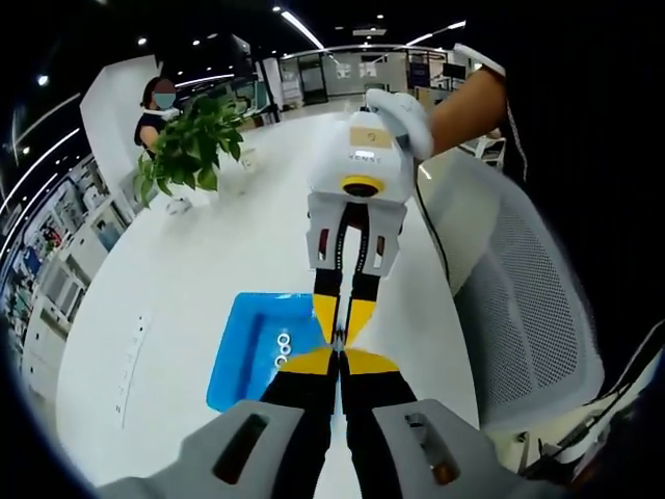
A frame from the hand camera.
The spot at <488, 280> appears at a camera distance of 0.29 m.
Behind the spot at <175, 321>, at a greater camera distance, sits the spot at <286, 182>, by 0.31 m.
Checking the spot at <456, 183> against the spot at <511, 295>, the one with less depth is the spot at <511, 295>.
